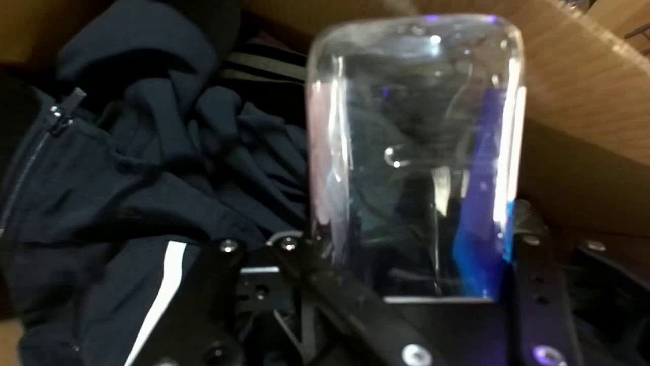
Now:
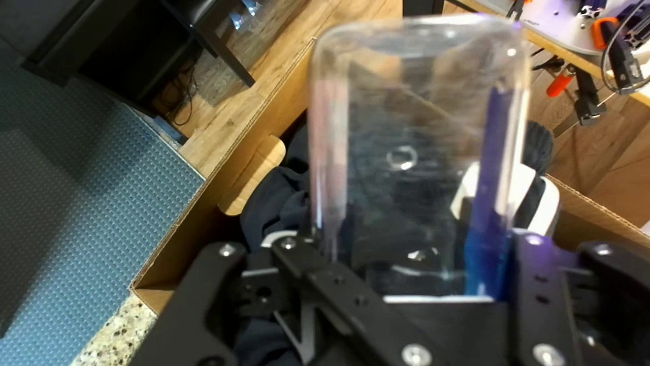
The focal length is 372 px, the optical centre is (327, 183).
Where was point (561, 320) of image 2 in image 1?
on the gripper
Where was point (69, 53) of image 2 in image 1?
out of view
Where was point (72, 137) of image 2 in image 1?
out of view
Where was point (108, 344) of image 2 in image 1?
out of view
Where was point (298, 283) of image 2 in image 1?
on the gripper
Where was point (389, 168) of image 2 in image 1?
moved
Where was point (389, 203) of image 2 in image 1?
moved
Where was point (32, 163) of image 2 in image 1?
out of view
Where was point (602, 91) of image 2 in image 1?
out of view
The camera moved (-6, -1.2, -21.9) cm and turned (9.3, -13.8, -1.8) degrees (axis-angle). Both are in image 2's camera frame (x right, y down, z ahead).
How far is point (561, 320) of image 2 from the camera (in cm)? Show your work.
Same point in image 1: it moves with the camera, so can't triangulate
Estimated depth ≈ 8.2 cm
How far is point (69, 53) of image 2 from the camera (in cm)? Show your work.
Same point in image 1: out of view, so can't triangulate
Estimated depth ≈ 100.5 cm
